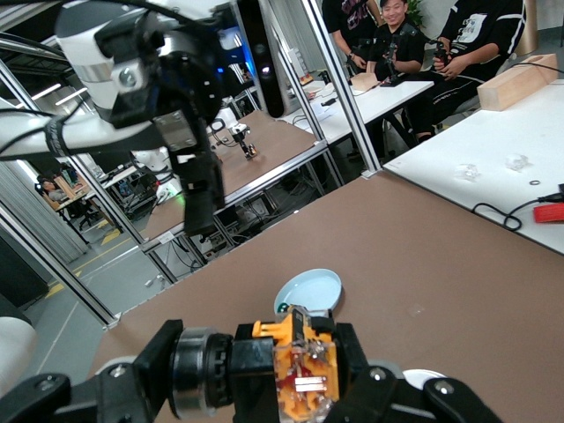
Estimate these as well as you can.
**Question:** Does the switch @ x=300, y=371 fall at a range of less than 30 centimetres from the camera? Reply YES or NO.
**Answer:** YES

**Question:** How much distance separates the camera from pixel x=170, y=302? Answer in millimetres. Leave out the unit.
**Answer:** 1215

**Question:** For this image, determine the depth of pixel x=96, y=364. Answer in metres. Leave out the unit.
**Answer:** 1.102

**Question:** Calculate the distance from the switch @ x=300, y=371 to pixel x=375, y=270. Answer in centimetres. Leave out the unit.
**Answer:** 77.4

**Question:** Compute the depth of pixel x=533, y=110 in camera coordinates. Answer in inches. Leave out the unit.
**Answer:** 45.2

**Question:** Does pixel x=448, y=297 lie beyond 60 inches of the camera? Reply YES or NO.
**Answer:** NO

